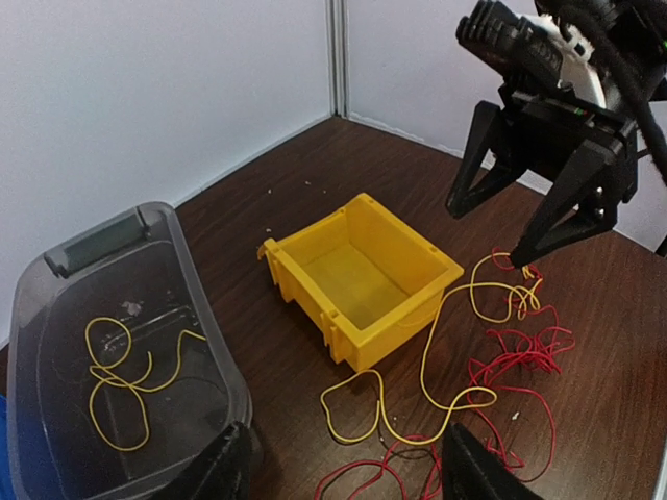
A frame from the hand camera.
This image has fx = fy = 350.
If someone blew on the grey bin at 128,271 from the side facing away from the middle of the photo, which way would it drift in the image, right or left?
right
Turned upside down by a half turn, would the image show the grey bin at 128,271 in its left half?
no
